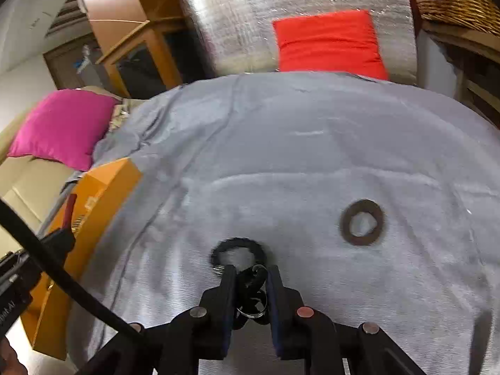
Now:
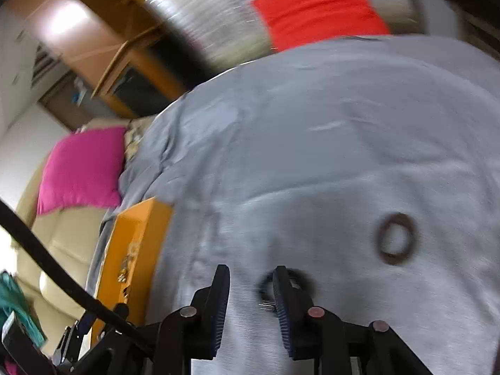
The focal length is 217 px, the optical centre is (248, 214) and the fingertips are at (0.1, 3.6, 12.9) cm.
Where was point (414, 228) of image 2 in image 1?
[382, 217]
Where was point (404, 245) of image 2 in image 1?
[370, 231]
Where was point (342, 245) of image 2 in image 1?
[307, 225]
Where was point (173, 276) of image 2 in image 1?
[124, 236]
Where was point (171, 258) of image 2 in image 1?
[127, 220]
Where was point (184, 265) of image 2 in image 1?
[139, 228]
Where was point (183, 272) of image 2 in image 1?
[136, 234]
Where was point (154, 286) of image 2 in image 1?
[102, 242]
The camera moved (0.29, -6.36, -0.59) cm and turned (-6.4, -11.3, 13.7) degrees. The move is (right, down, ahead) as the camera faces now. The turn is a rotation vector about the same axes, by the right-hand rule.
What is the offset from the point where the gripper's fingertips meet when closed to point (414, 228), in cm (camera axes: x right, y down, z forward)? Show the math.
In image 1: (382, 217)
Lens distortion: too large to triangulate
Estimated depth ≈ 16.1 cm
Right of the camera ≈ 15.7 cm
Down from the camera ≈ 1.3 cm
From the fingertips = (right, down, depth) − fingertips = (15.7, 1.3, 16.1) − (0.1, 3.6, 12.9) = (15.6, -2.3, 3.2) cm
Would closing now pinch that exact spot? no
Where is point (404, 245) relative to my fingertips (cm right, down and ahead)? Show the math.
In image 1: (370, 231)
Lens distortion: too large to triangulate
Estimated depth ≈ 15.8 cm
Right of the camera ≈ 14.1 cm
Down from the camera ≈ 2.9 cm
From the fingertips = (right, down, depth) − fingertips = (14.1, 2.9, 15.8) − (0.1, 3.6, 12.9) = (14.0, -0.7, 2.9) cm
Would closing now pinch that exact spot? no
